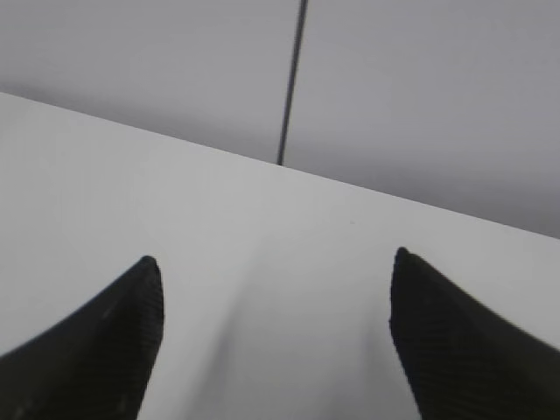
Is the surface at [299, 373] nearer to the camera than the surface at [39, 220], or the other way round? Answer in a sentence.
The surface at [299, 373] is closer.
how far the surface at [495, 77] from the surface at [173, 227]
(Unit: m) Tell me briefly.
Somewhere around 0.208 m.
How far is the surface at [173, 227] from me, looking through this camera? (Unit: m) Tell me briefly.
0.259 m from the camera.
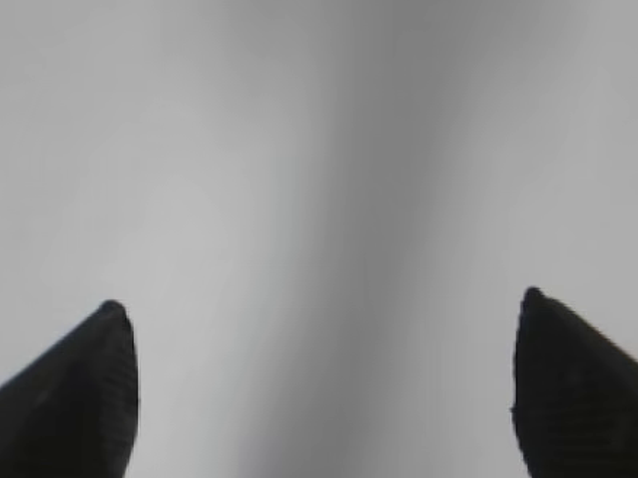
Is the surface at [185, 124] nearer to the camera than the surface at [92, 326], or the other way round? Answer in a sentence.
The surface at [92, 326] is closer.
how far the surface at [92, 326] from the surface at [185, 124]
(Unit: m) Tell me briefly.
Somewhere around 0.174 m.
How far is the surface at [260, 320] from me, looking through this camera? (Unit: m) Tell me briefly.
0.295 m from the camera.
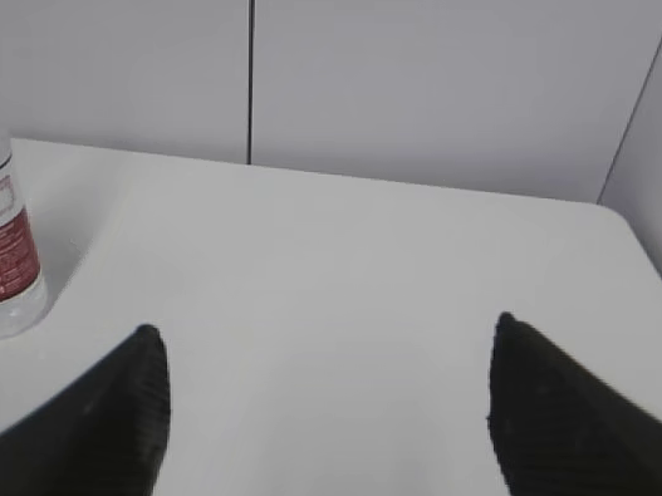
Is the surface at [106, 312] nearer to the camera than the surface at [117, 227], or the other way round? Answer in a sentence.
The surface at [106, 312] is closer.
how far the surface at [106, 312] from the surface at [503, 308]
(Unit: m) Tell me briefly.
Somewhere around 0.297 m.
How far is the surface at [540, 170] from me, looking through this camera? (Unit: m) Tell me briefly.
0.660 m from the camera.
